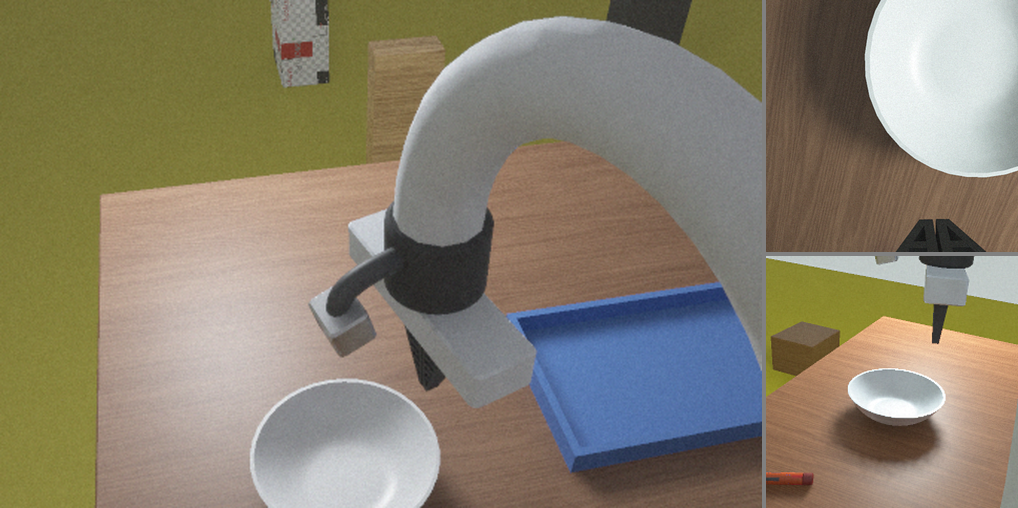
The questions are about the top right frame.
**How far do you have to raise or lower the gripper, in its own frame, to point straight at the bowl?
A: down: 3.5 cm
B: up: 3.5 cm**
B

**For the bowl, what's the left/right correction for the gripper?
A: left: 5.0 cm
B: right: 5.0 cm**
B

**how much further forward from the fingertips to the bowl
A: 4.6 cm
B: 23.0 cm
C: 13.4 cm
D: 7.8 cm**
C

